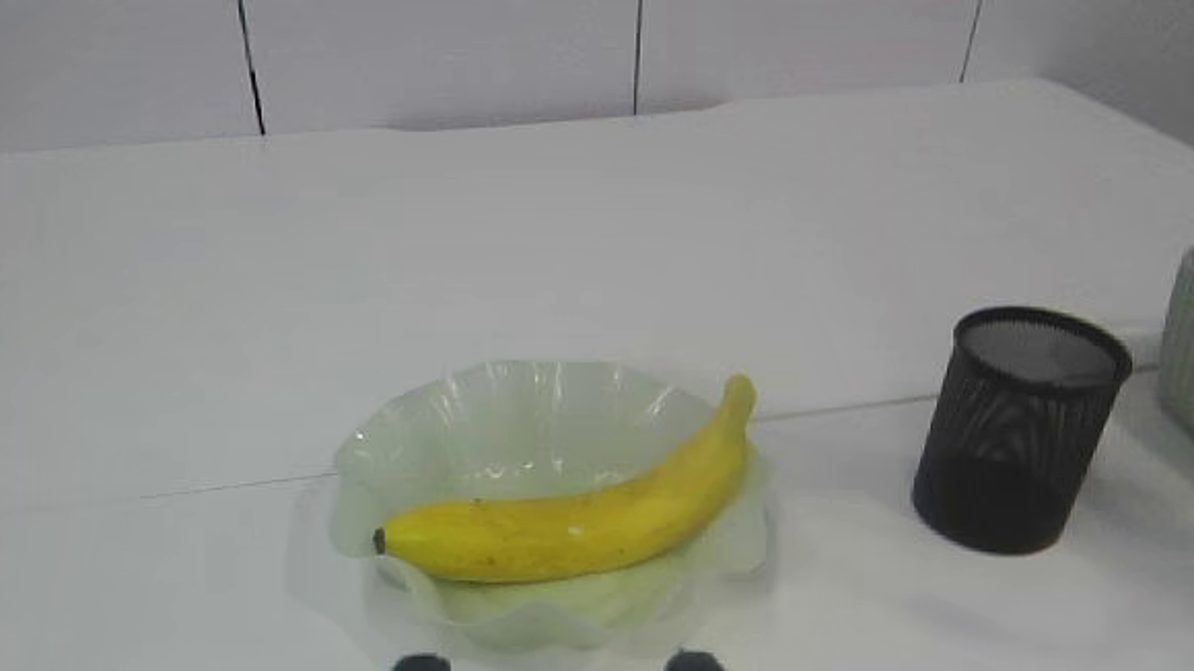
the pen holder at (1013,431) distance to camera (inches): 19.5
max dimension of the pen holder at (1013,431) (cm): 13.0
